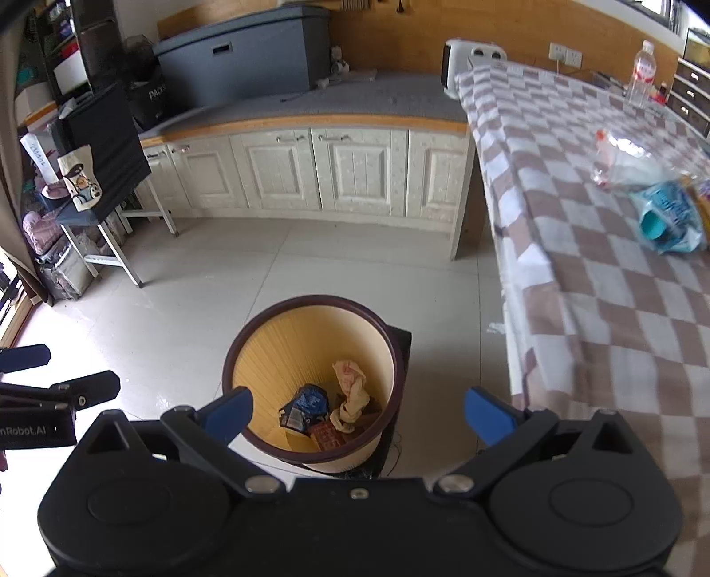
(1) Need depth of the surface at (301, 70) from the camera.
Solution: 1.014 meters
(2) Need depth of the surface at (445, 38) from the camera.
Solution: 1.066 meters
(3) How far into the scene is the surface at (137, 311), counting from the camera?
Solution: 1.152 meters
(4) What distance is the surface at (116, 183) from the camera at?
Solution: 0.948 meters
(5) From the camera, how far is the surface at (595, 508)?
Solution: 0.041 meters
(6) What distance is the surface at (326, 297) from the camera at?
Solution: 0.490 meters
(7) Depth reading at the surface at (508, 277)?
Solution: 0.226 meters
